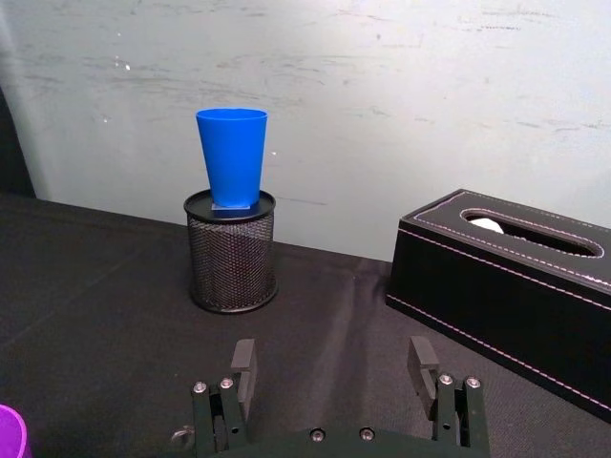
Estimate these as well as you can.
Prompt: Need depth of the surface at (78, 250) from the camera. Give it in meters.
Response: About 0.450 m.

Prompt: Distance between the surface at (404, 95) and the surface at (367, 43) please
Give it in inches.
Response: About 4.0 in.

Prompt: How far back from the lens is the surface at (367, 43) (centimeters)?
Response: About 59.3 cm.

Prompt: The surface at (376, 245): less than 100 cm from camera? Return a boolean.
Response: True

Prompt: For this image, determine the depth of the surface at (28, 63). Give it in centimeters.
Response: About 83.1 cm.

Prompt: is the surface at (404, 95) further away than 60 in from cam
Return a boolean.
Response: False

